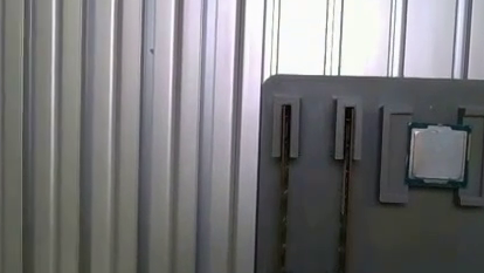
To get the ram over to the processor chip, would it have to go right or left in the image?
(A) left
(B) right
B
Would the gripper, opening to 2 cm, be wide enough for the processor chip?
(A) Yes
(B) No
B
Would moving the grey tray near x=387, y=256 left or right bring it to the horizontal centre of the image?
(A) left
(B) right
A
